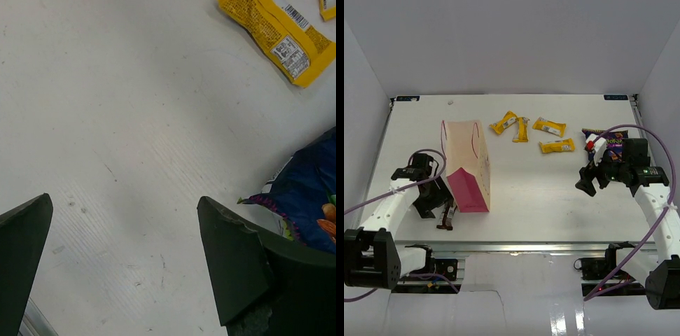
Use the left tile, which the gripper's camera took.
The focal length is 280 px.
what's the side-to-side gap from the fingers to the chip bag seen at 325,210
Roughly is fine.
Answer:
right by 168 mm
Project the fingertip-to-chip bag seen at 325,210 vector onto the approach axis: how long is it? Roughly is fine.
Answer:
41 mm
